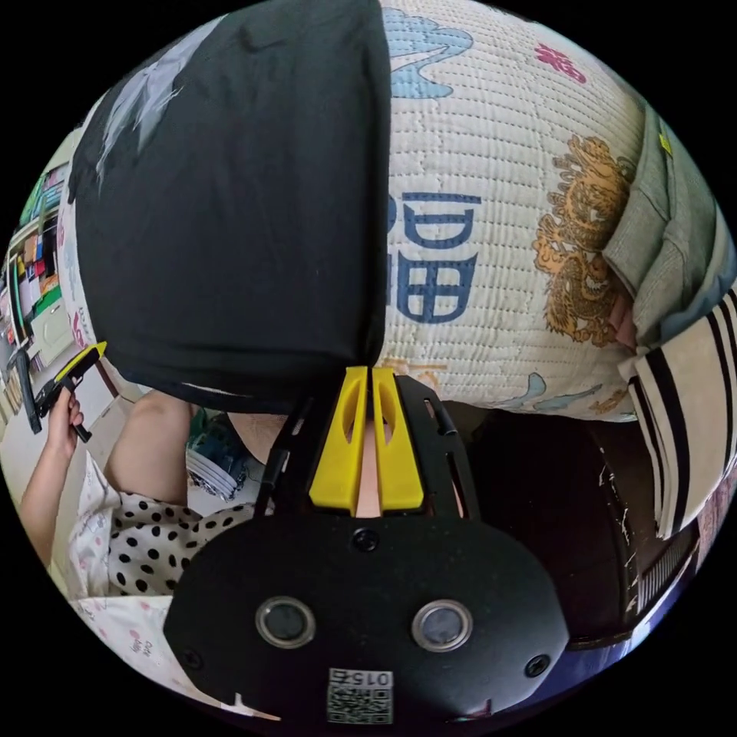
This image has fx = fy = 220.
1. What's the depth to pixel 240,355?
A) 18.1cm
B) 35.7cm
A
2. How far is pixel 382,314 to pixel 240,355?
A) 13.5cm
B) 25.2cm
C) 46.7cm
A
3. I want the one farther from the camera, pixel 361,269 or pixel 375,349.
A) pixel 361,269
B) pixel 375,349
B
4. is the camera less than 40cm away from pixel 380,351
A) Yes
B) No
A
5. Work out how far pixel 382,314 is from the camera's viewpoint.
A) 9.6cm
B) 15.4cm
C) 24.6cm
B
